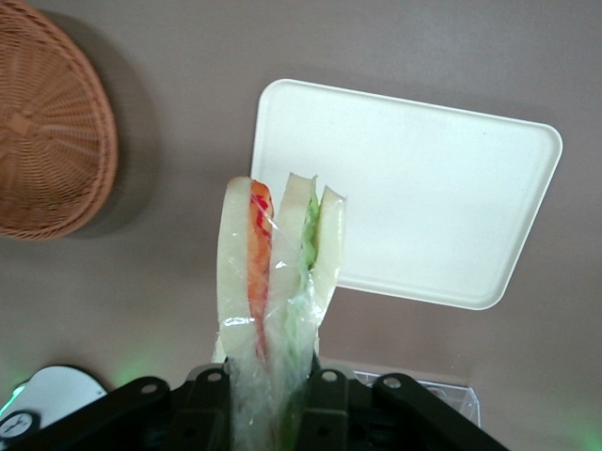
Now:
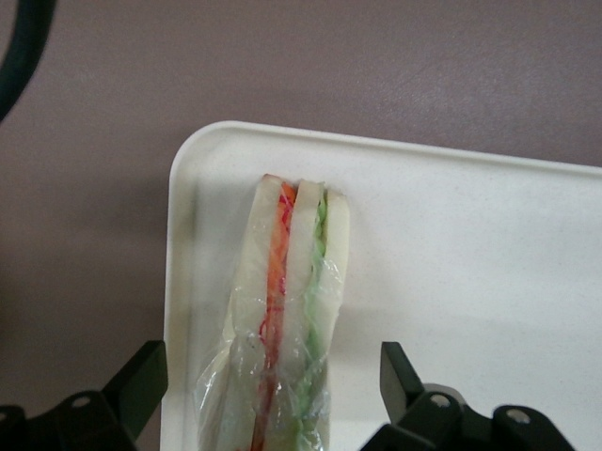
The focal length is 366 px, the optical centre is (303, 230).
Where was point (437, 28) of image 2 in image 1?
[373, 44]
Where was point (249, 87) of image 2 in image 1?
[293, 65]
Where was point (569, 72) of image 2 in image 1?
[424, 65]
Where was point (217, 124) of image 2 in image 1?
[279, 81]
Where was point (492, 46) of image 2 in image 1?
[394, 53]
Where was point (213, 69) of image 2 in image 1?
[278, 56]
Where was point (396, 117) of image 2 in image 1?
[355, 81]
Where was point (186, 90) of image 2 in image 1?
[265, 65]
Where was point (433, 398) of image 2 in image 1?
on the gripper
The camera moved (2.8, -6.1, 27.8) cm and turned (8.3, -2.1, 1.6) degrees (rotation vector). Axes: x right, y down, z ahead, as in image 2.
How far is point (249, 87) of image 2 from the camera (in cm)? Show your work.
In image 1: (293, 65)
Lens distortion: small
Without the rotation = (293, 65) rotated by (-8.3, 2.1, -1.6) degrees = (303, 125)
Shift in x = 303 - 249 = 54 px
Pixels from centre = 303 - 303 = 0 px
Depth = (focal length × move right - pixels from centre × move ahead) / shift = (366 × 2.8 - 0 × 27.8) / 54 = (1024.8 - 0) / 54 = 1024.8 / 54 = 19.0 cm
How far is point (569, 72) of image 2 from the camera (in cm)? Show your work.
In image 1: (424, 65)
Lens distortion: small
Without the rotation = (424, 65) rotated by (-8.3, 2.1, -1.6) degrees = (428, 120)
Shift in x = 428 - 569 = -141 px
Pixels from centre = 428 - 303 = 125 px
Depth = (focal length × move right - pixels from centre × move ahead) / shift = (366 × 2.8 - 125 × 27.8) / (-141) = (1024.8 - 3475) / (-141) = -2450.2 / (-141) = 17.4 cm
